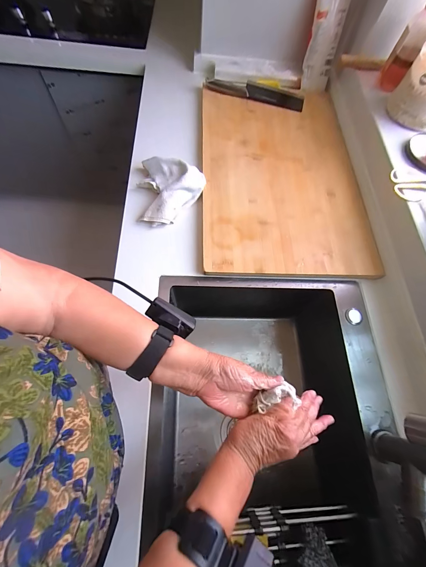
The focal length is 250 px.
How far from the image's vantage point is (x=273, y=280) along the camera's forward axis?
555 millimetres

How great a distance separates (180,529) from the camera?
0.246 m

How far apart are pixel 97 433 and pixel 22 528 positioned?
0.099 m

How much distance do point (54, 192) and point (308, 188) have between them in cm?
125.1

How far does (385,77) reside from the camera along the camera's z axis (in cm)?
64.5

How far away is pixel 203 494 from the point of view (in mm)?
269

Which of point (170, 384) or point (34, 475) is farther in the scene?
point (170, 384)

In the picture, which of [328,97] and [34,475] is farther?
[328,97]

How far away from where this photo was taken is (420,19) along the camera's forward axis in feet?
1.790

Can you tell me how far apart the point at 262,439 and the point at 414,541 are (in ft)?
1.109

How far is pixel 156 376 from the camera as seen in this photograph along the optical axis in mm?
309

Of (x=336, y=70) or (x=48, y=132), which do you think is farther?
(x=48, y=132)

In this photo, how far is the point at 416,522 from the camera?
39.4cm

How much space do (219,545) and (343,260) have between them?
525 mm

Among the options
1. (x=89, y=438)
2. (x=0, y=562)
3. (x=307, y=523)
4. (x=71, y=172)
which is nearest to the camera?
(x=0, y=562)

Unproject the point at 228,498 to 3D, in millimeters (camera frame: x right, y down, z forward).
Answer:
(17, 234, 272)

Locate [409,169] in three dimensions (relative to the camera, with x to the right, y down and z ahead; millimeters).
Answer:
(455, -264, 579)

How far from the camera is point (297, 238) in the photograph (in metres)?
0.576

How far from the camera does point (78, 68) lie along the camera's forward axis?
32.98 inches

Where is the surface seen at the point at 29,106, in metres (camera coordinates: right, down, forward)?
(-0.705, -0.681, 0.964)

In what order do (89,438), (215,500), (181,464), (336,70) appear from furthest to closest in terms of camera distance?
(336,70) > (181,464) > (215,500) > (89,438)

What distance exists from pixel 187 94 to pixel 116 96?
0.981 feet

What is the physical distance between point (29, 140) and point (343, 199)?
1253mm
